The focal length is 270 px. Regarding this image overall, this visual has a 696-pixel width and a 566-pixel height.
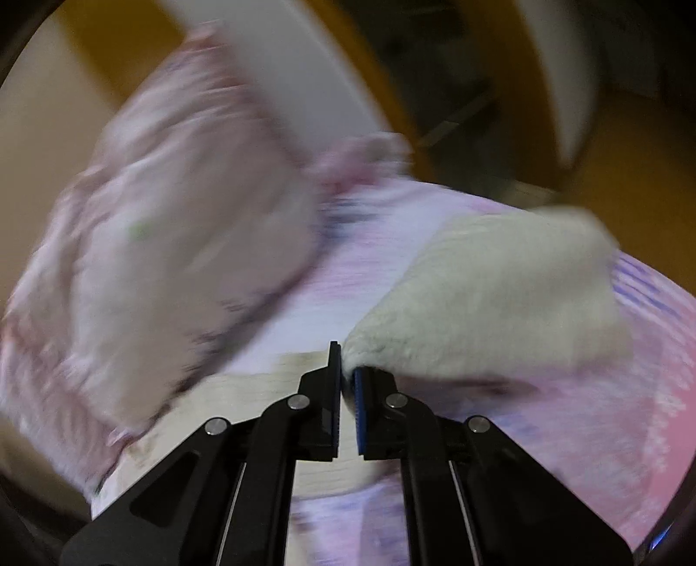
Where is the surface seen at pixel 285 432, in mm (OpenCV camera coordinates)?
(-17, 41, 65)

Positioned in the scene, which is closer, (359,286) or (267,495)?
(267,495)

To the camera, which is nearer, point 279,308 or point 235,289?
point 235,289

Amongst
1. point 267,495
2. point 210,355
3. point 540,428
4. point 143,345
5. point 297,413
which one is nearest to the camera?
point 267,495

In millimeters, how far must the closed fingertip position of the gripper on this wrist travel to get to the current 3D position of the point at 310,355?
134

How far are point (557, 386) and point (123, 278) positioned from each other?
386 millimetres

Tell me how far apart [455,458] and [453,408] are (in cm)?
10.3

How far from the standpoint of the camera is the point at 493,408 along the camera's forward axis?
0.460ft

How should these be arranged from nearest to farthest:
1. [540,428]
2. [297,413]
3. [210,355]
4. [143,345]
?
1. [297,413]
2. [540,428]
3. [143,345]
4. [210,355]

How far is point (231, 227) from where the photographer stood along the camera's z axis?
0.25m

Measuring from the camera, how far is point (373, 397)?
85 millimetres

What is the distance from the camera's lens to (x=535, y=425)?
0.12 m

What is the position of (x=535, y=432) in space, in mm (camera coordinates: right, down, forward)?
(114, 90, 113)

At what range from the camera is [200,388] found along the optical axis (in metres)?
0.30

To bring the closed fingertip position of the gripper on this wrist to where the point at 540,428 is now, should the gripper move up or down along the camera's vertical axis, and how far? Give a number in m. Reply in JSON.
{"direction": "down", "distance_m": 0.051}

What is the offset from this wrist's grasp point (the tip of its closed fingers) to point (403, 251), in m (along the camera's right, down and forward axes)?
(0.058, -0.071, 0.150)

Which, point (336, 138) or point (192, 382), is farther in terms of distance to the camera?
point (336, 138)

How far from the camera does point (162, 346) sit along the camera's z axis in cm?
25.8

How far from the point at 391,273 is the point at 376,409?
0.651ft

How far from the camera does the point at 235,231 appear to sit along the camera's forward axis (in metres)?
0.26

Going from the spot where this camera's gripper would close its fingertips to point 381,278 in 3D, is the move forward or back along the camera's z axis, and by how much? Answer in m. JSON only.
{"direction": "forward", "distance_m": 0.142}

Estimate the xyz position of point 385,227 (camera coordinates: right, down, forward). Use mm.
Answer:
(48, -71, 322)

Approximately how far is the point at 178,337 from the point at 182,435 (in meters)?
0.14

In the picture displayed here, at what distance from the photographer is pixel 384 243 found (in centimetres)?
30.4

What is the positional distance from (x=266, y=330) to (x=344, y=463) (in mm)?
198

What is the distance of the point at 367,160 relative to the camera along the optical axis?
1.249ft

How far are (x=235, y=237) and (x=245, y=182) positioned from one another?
2.32 inches
